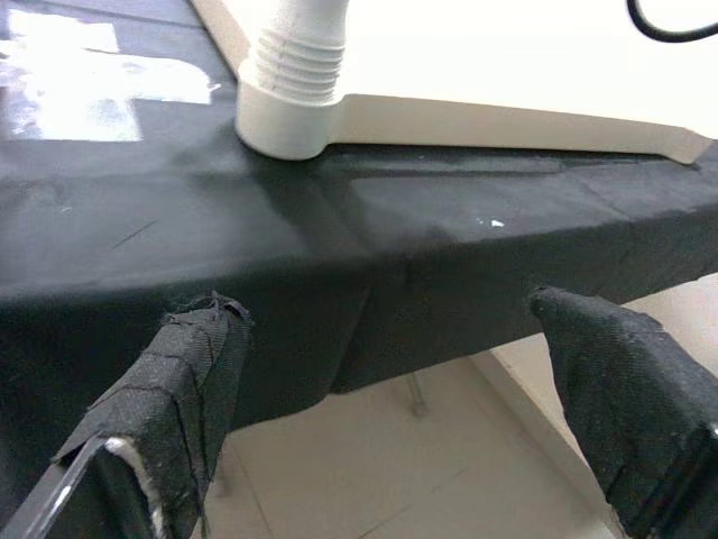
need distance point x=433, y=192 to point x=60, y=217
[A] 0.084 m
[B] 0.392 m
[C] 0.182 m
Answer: [C] 0.182 m
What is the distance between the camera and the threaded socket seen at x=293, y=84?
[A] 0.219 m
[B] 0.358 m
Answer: [A] 0.219 m
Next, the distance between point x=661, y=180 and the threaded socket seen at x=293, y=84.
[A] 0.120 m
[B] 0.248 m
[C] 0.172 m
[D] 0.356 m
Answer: [D] 0.356 m
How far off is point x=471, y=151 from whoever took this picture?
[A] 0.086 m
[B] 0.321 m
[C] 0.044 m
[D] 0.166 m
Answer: [B] 0.321 m
